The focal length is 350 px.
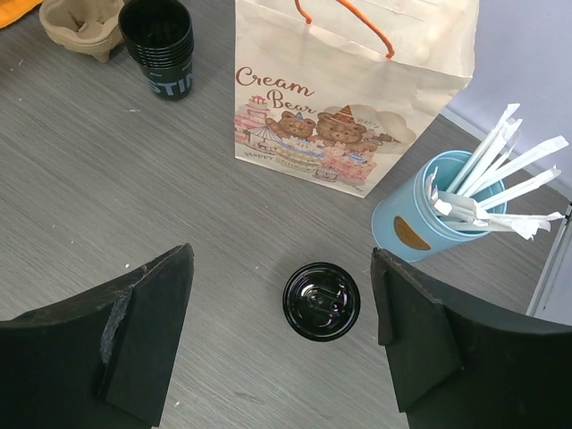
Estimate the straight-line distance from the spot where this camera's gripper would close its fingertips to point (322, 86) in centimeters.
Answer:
24.7

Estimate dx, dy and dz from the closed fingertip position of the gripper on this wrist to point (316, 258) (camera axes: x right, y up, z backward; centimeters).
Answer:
(4.5, -4.7, -35.8)

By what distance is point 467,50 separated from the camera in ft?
1.034

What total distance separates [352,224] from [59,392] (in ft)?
1.600

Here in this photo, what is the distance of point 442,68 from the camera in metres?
0.352

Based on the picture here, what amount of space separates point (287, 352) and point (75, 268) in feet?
0.984

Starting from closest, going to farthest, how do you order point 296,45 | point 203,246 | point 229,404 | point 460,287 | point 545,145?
point 296,45
point 545,145
point 229,404
point 203,246
point 460,287

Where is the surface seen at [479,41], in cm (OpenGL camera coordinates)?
(29.2, 26.2, -52.7)

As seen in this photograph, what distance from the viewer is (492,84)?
567 mm

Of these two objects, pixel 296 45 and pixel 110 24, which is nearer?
pixel 296 45

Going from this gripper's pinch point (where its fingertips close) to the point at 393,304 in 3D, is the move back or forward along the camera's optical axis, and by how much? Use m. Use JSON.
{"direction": "back", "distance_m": 0.032}

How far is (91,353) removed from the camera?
7.3cm

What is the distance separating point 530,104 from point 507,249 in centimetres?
23.7

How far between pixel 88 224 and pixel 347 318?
0.364 metres

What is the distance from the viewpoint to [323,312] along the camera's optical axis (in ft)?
1.345

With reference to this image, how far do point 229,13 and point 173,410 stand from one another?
63.2 centimetres

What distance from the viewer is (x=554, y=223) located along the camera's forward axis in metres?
0.588

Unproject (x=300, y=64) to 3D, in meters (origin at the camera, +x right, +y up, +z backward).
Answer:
(0.013, 0.141, -0.329)

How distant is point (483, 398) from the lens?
0.067m

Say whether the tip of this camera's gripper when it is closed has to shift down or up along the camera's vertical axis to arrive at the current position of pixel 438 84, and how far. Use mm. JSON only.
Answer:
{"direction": "up", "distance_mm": 132}

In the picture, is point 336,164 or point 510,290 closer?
point 336,164

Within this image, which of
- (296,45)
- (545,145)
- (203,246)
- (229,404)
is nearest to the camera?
(296,45)

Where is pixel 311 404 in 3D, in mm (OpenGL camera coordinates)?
(31, -245, -447)

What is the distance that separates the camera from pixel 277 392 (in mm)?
446

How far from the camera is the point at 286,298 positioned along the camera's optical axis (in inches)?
15.99

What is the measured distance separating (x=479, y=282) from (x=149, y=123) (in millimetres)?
562

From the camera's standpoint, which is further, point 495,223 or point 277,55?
point 495,223
